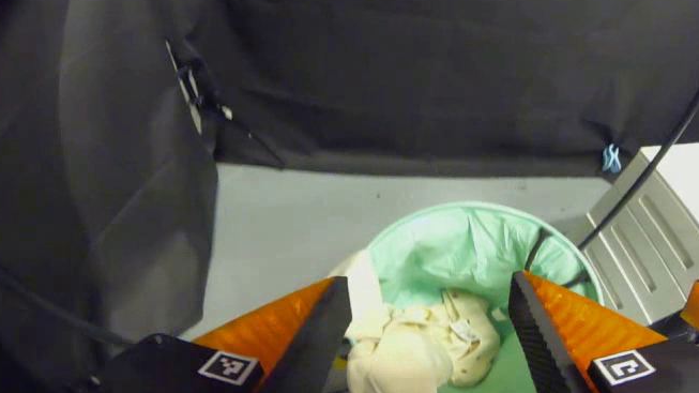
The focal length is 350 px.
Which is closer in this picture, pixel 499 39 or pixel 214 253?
pixel 499 39

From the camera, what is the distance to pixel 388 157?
1156mm

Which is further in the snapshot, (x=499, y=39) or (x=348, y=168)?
(x=348, y=168)

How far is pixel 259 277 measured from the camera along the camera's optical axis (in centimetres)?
87.9

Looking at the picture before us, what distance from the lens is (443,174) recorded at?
115.9cm

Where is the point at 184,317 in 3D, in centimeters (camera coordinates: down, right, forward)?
(34.8, -41.6, 72.3)

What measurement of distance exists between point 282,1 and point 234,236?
71.8cm

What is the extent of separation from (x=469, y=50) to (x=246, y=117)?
26.71 inches

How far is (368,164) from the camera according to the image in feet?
3.731

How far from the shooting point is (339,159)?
1.138 metres

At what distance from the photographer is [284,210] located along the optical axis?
102.7 cm

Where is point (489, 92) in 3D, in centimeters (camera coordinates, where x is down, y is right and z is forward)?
(-33.8, 40.2, 88.6)

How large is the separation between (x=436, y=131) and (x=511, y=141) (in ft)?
0.893

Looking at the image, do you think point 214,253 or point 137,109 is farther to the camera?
point 214,253

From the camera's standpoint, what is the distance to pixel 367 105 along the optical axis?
98.1 centimetres

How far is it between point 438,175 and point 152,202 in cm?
90.2

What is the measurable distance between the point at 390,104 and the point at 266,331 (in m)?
0.941

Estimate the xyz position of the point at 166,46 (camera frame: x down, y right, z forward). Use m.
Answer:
(-0.373, -0.478, 0.683)

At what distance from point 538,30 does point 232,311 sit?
113.4cm

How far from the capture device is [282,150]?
3.630 feet

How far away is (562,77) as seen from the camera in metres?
0.785
